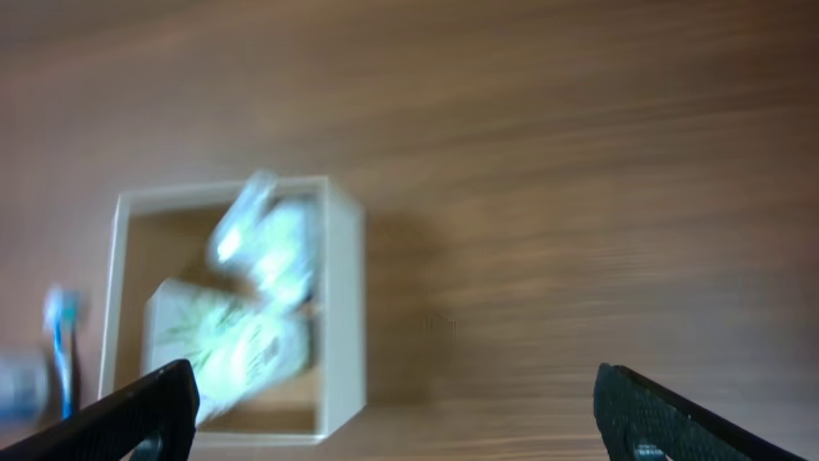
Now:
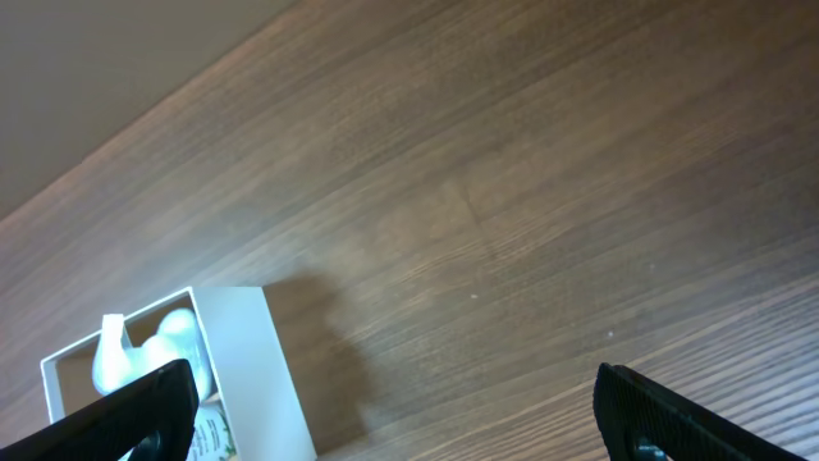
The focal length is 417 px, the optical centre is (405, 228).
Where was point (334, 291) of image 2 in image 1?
[440, 246]
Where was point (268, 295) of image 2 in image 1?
[368, 221]
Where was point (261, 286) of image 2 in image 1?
[365, 209]
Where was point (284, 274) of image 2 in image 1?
[390, 210]
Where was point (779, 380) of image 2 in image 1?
out of view
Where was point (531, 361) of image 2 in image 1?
hidden
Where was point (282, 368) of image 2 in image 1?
[359, 304]
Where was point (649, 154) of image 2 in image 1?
out of view
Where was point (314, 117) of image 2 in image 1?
[475, 62]
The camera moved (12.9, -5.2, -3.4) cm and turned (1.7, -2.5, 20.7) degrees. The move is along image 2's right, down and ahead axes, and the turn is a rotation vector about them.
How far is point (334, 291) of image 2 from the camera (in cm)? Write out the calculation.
In image 1: (440, 246)
Lens distortion: small
Corrected for the turn = (440, 246) rotated by (-1.7, 2.5, -20.7) degrees = (464, 241)
Disparity in x = 464 - 334 = 130 px
Pixels from centre = 464 - 405 = 59 px
Depth = (focal length · move right - pixels from centre · move ahead) / disparity = (417 · 12.9 - 59 · (-3.4)) / 130 = (5379.3 - (-200.6)) / 130 = 5579.9 / 130 = 42.9 cm
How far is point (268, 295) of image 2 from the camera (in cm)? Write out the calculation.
In image 1: (368, 221)
Lens distortion: small
Corrected for the turn = (368, 221) rotated by (-1.7, 2.5, -20.7) degrees = (388, 243)
Disparity in x = 388 - 268 = 120 px
Pixels from centre = 388 - 405 = -17 px
Depth = (focal length · move right - pixels from centre · move ahead) / disparity = (417 · 12.9 - (-17) · (-3.4)) / 120 = (5379.3 - 57.8) / 120 = 5321.5 / 120 = 44.3 cm
